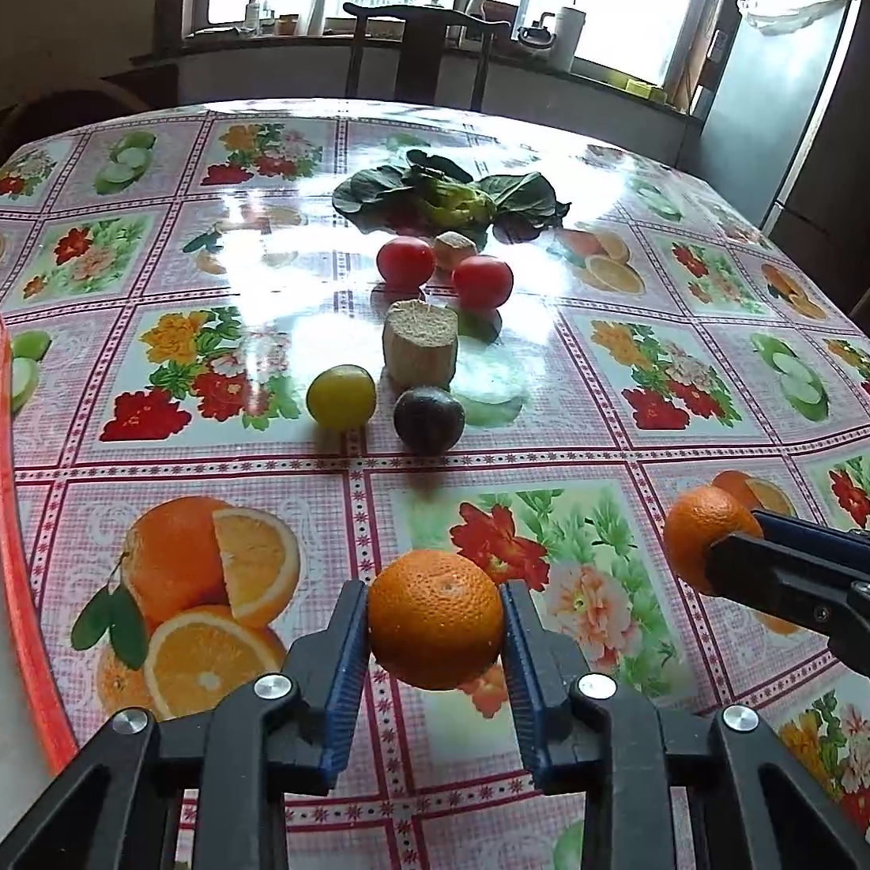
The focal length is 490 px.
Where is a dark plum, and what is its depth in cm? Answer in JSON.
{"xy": [427, 419], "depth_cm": 18.2}
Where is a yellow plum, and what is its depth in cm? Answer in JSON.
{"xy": [340, 397], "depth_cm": 18.1}
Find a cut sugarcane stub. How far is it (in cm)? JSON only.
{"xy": [419, 344], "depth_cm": 19.5}
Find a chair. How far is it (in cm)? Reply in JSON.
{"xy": [425, 54], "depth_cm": 99.3}
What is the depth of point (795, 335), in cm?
31.5
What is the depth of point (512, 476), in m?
0.194
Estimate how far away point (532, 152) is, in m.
0.403
